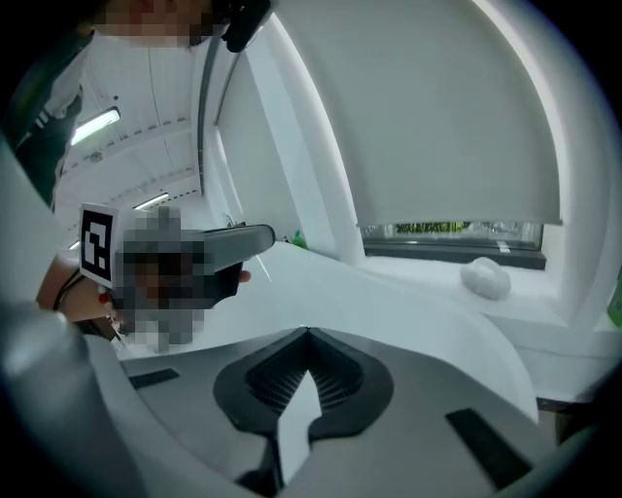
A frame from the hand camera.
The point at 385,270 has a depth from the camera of 0.599 metres.
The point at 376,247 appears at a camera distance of 0.718 metres.
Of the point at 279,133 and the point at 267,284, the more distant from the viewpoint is the point at 267,284.
